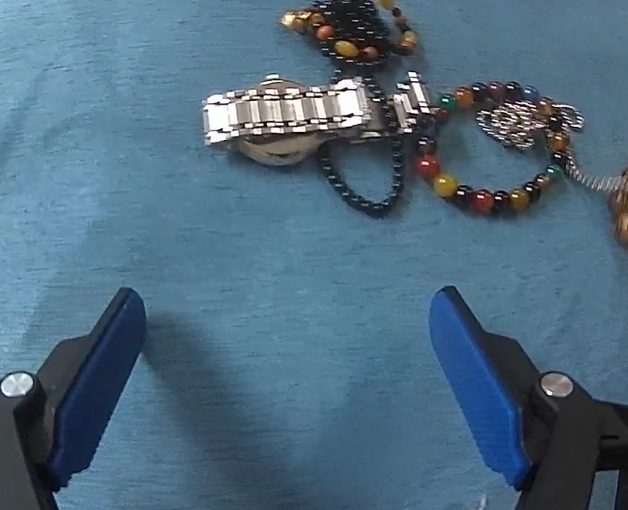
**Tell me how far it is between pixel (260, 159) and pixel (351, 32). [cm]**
5.9 cm

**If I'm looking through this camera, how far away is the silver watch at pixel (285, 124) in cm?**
13.7 cm

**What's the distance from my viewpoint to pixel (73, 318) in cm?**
11.6 cm

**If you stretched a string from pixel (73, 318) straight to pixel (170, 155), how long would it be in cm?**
5.9 cm

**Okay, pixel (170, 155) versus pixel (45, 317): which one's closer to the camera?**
Pixel (45, 317)

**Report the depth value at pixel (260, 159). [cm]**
14.0 cm

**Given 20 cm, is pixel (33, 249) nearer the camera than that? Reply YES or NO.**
YES

